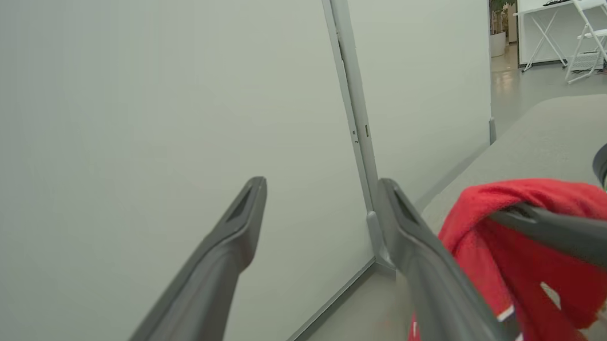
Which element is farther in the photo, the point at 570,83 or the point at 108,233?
the point at 570,83

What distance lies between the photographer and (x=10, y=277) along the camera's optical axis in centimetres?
37.5

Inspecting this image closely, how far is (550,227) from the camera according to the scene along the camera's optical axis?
103 millimetres

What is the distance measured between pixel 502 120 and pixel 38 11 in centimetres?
263.1

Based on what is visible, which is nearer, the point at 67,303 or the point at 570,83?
the point at 67,303

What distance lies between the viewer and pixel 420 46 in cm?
92.1

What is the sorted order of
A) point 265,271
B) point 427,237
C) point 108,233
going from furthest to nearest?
point 265,271 > point 108,233 > point 427,237

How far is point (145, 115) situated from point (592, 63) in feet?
12.949

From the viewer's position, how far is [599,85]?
87.10 inches

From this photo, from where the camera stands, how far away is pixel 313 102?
68.0cm

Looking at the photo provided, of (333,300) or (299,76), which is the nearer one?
(299,76)

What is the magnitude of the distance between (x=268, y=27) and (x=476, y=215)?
0.578 meters

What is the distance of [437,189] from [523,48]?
10.966ft

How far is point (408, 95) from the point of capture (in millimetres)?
912

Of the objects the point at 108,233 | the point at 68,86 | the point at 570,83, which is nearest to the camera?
the point at 68,86

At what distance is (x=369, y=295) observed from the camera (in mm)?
846

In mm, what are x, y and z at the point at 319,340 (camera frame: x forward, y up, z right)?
(754, -469, 45)

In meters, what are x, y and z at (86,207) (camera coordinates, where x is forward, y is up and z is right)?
(0.424, -0.056, -0.330)

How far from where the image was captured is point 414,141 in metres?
0.957

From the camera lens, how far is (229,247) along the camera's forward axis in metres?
0.076

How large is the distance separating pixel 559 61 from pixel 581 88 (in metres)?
0.980

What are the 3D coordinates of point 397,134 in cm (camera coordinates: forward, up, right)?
(89.7, 11.9, 30.8)

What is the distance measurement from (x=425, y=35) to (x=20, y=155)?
108.0 cm
